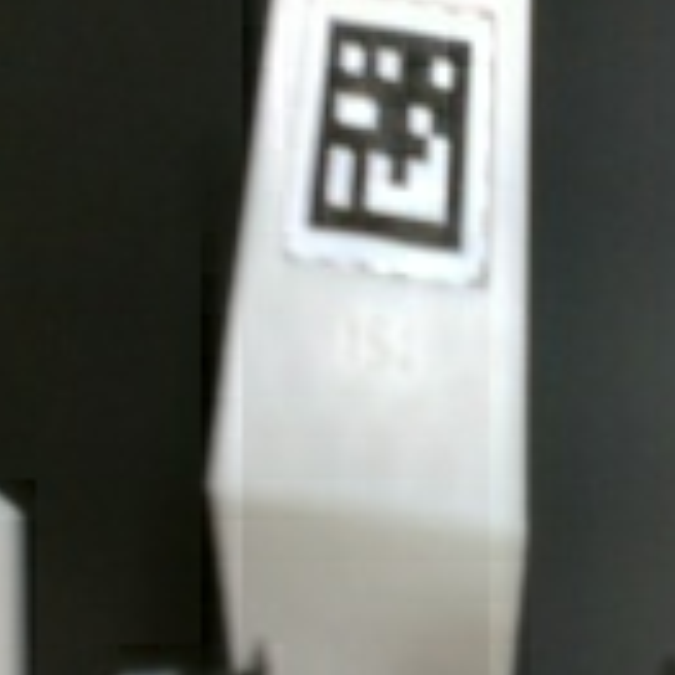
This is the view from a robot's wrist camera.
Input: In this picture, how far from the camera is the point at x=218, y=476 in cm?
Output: 9.0 centimeters
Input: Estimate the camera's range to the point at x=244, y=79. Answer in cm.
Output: 15.4 centimeters
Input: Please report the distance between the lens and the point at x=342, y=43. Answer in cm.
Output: 10.8 centimeters
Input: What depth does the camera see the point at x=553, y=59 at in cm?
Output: 15.0 centimeters
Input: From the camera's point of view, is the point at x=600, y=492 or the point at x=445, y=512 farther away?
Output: The point at x=600, y=492
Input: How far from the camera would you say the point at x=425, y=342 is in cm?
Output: 9.3 centimeters
